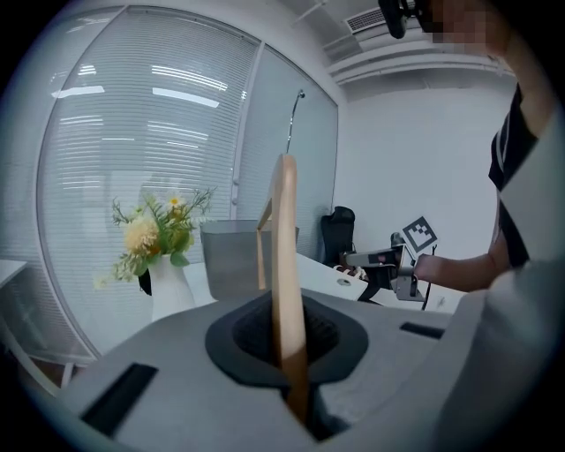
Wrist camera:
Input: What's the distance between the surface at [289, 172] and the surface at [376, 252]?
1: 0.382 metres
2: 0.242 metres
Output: 2
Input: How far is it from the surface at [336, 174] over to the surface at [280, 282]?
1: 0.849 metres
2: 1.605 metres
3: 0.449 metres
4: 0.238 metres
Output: 2
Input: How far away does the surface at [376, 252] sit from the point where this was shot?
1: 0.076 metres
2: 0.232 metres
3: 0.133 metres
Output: 2
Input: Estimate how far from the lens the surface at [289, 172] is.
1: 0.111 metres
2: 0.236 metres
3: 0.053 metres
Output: 1
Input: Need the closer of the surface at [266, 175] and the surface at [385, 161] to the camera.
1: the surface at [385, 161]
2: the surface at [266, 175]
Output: 2
